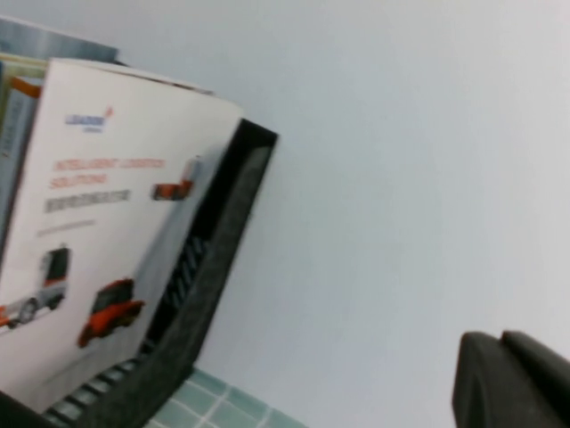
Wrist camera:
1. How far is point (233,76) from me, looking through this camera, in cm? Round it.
about 54 centimetres
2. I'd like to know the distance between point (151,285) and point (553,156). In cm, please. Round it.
about 38 centimetres
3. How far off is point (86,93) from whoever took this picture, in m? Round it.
about 0.31 metres
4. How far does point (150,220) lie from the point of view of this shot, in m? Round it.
about 0.45 metres
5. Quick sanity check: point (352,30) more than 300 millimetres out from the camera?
yes
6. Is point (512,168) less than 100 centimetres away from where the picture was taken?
yes
